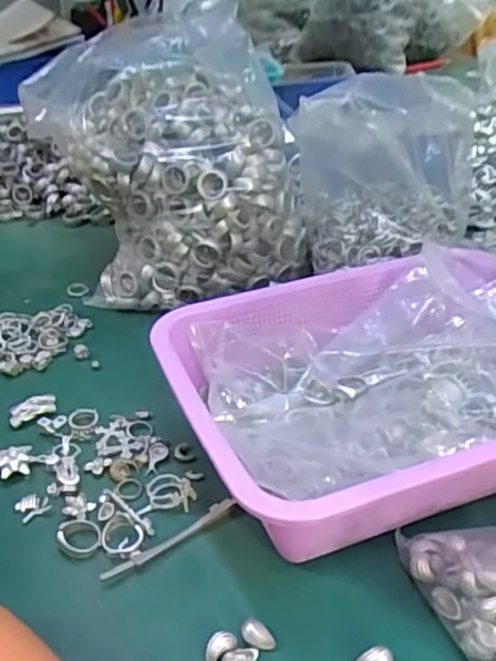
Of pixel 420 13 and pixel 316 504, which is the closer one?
pixel 316 504

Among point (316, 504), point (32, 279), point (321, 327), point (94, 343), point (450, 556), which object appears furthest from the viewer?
point (32, 279)

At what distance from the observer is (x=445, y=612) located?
0.35 meters

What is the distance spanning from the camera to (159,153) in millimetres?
567

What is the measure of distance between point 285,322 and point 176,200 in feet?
0.49

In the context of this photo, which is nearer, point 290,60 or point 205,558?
point 205,558

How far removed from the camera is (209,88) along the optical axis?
24.40 inches

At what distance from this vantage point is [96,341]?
1.969 feet

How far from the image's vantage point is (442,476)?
1.117 ft

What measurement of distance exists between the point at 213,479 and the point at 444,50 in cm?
130.3

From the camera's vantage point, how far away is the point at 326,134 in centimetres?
59.3

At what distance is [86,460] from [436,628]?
26.0cm

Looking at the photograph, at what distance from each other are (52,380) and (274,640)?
0.968 ft

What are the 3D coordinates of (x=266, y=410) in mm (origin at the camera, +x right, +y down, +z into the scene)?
(12, 55, 443)

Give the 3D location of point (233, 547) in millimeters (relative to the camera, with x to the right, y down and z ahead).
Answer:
(-9, 135, 397)

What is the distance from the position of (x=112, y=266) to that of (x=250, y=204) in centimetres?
16.0

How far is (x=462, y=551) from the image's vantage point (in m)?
0.37

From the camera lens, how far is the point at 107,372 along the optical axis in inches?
21.98

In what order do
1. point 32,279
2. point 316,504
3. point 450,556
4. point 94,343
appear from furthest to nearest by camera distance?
point 32,279 > point 94,343 > point 450,556 > point 316,504

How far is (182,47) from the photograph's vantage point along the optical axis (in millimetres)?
560

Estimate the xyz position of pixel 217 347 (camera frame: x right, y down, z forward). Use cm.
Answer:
(-2.3, 1.3, 48.2)

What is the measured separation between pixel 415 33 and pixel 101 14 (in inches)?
26.59
